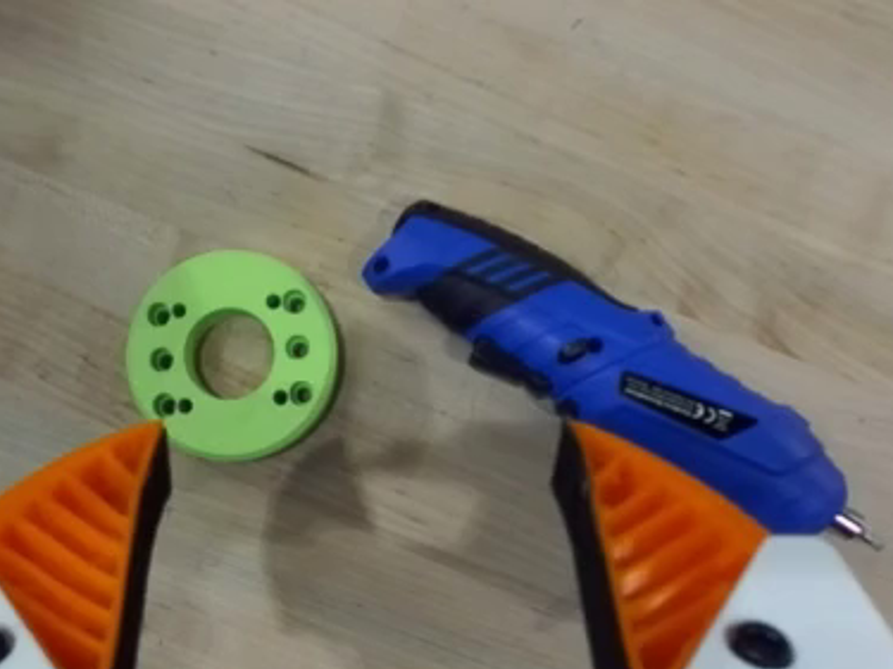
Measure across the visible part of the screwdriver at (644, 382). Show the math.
Physical size ≈ 19.9 cm
Edge pixels: (387, 240), (847, 495)
Size in pixels = √((847 − 387)² + (495 − 240)²) = 526 px
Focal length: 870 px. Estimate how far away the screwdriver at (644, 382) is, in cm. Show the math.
Distance = focal length × physical size / size in pixels = 870 × 19.9 / 526 = 32.9 cm
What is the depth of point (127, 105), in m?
0.382
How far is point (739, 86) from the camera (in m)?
0.361
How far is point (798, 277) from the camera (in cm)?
35.7
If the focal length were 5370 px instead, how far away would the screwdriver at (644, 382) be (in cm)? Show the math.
Distance = focal length × physical size / size in pixels = 5370 × 19.9 / 526 = 203.2 cm
